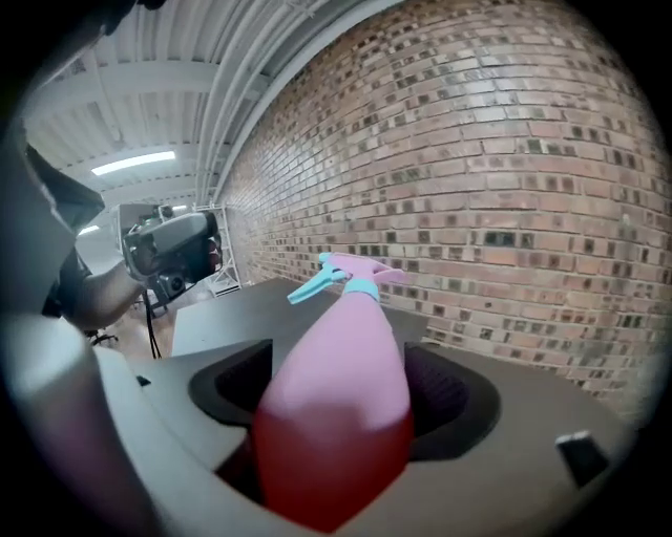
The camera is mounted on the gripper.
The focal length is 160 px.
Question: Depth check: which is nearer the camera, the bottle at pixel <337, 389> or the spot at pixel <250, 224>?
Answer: the bottle at pixel <337, 389>

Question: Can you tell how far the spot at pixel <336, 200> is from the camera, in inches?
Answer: approx. 32.0 in

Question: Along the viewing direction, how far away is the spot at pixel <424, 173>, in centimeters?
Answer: approx. 49.2 cm

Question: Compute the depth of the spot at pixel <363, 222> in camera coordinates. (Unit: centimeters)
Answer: approx. 73.3 cm

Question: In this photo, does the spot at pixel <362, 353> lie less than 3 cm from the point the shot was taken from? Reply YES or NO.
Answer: NO

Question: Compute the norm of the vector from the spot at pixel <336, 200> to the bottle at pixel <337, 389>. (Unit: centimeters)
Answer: approx. 85.4 cm

